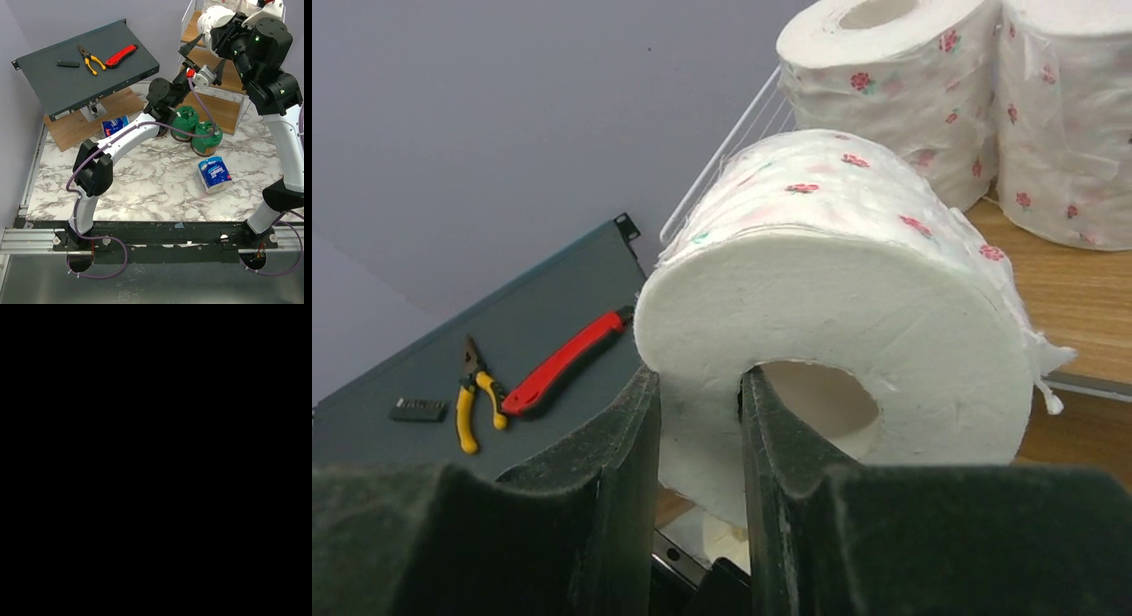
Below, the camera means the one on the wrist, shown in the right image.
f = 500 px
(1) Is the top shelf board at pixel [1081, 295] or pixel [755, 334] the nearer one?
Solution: pixel [755, 334]
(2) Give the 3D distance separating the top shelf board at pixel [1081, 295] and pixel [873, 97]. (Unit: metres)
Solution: 0.142
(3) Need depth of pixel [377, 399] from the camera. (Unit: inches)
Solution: 23.3
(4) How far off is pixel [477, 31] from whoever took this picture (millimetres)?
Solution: 483
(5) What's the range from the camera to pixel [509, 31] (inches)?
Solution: 18.9
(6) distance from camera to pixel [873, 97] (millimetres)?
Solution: 248
